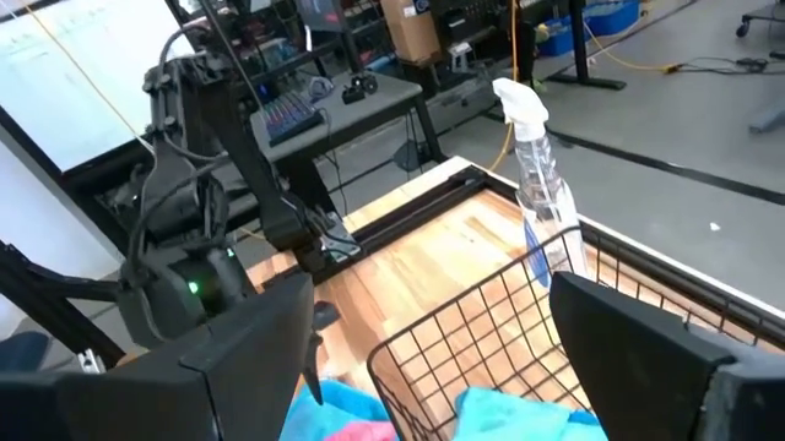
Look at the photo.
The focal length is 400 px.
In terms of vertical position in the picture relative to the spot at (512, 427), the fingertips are further up.
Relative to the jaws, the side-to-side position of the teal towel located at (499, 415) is 0.08 m to the right.
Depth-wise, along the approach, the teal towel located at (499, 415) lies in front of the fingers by 0.17 m.
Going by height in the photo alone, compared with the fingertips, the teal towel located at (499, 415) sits lower.
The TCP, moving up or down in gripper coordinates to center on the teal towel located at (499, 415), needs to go 0.23 m down.
